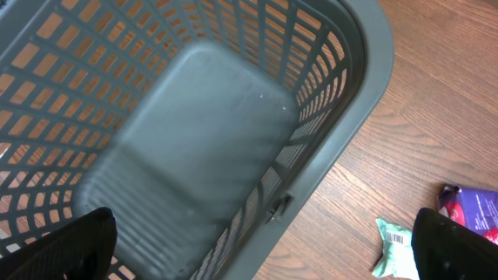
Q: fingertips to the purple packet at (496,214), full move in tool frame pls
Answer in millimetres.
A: right: 318mm, down: 200mm and forward: 214mm
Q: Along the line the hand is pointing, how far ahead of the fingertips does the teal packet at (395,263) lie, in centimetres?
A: 21.3cm
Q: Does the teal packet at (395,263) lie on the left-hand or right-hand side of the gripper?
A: right
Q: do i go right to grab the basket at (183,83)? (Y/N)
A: N
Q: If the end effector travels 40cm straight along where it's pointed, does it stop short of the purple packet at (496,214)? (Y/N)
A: N
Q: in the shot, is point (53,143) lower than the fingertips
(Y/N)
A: N
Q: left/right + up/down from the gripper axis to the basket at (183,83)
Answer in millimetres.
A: left: 130mm and down: 78mm
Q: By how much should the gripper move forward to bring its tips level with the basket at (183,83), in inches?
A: 15.6in
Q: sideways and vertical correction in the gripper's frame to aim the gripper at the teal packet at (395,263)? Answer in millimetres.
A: right: 204mm and down: 298mm
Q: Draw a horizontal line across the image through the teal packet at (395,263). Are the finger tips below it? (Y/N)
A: N
